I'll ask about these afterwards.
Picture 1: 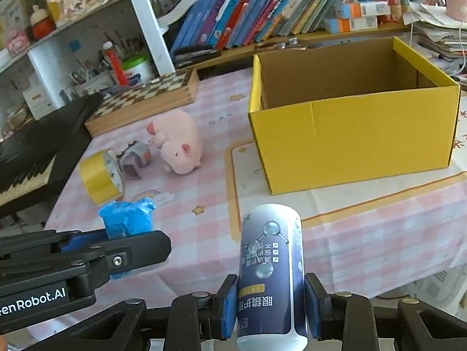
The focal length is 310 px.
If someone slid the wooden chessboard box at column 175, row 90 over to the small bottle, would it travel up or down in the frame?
down
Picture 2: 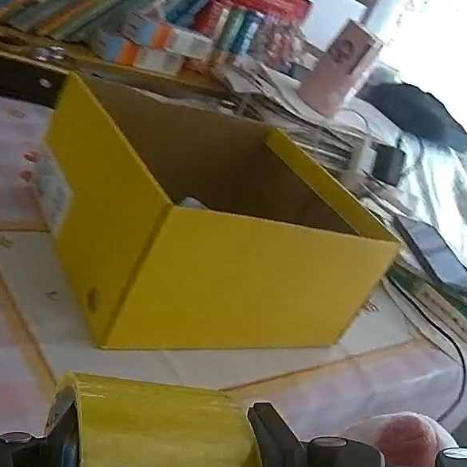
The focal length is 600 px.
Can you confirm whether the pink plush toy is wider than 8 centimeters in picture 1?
No.
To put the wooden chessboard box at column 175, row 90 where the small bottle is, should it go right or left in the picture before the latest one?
right
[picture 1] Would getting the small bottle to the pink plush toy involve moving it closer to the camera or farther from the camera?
farther
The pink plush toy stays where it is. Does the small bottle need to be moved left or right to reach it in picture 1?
left
